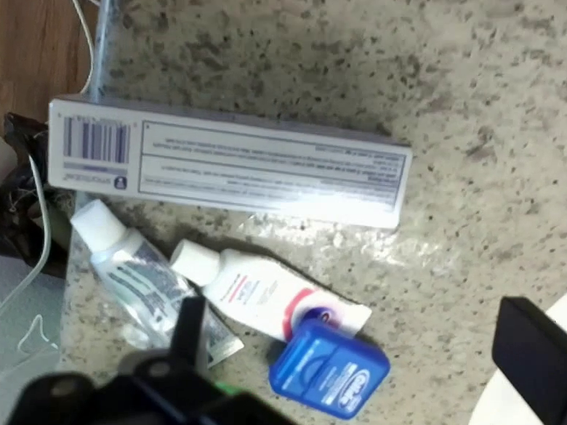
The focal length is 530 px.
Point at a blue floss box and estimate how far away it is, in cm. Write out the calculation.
Location: (331, 368)
Edge pixels: (284, 350), (373, 392)
Size in pixels = √((373 − 284)² + (392 − 350)²) = 98 px
Real size ≈ 5.0 cm
Depth = focal length × real size / size in pixels = 530 × 5.0 / 98 = 27.0 cm
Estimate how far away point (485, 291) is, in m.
0.265
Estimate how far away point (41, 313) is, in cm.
96.6
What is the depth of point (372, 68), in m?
0.230
